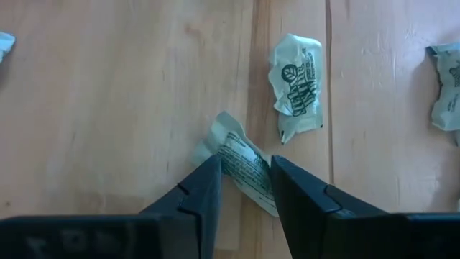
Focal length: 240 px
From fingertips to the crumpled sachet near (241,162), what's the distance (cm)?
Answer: 0.6 cm
